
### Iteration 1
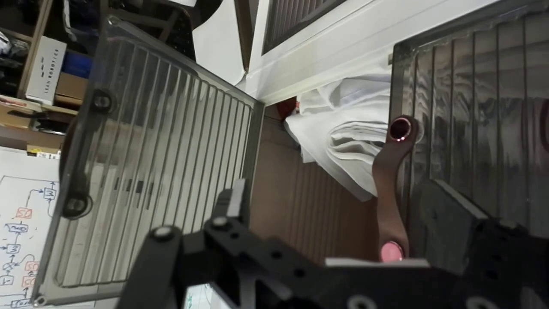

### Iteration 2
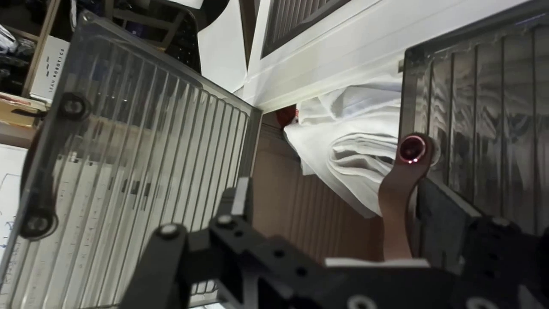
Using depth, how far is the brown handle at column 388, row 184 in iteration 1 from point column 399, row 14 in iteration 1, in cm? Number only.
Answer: 11.5

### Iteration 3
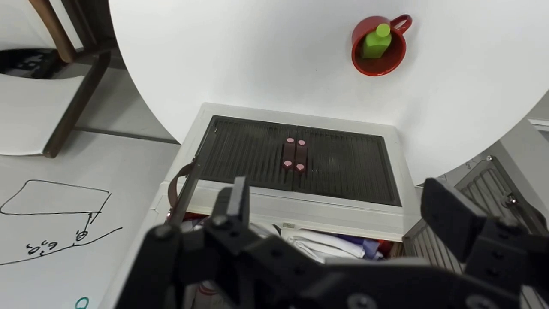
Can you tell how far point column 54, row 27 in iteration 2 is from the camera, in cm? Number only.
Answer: 175.9
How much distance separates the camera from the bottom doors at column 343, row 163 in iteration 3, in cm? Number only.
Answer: 63.7
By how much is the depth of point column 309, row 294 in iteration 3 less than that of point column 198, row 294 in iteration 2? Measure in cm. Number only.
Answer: 23.0
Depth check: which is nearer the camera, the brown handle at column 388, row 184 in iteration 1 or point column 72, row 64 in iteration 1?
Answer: brown handle at column 388, row 184 in iteration 1
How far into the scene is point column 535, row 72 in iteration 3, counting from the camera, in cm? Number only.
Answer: 62.1
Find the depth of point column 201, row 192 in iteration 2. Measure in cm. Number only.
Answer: 30.3
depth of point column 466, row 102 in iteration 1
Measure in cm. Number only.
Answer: 18.1
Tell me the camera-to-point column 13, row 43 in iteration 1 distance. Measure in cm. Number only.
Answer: 172.3
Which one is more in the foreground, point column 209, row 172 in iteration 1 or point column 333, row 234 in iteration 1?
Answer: point column 209, row 172 in iteration 1
